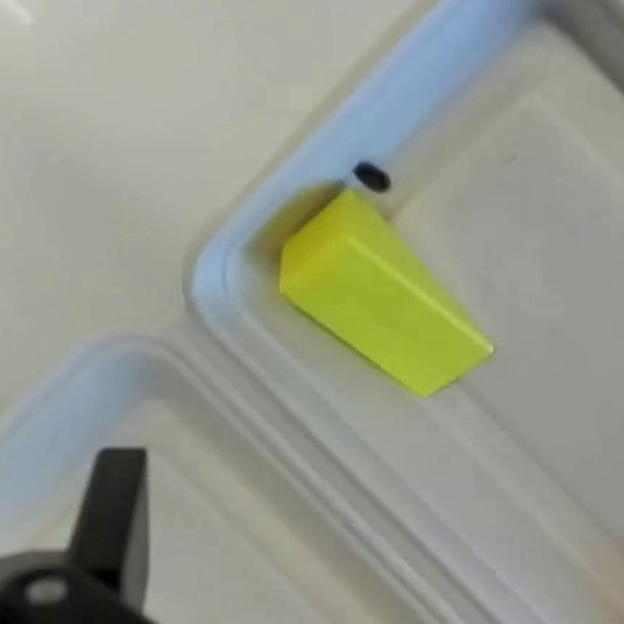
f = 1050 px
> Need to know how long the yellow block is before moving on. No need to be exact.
approx. 0.06 m
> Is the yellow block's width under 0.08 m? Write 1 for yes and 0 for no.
1
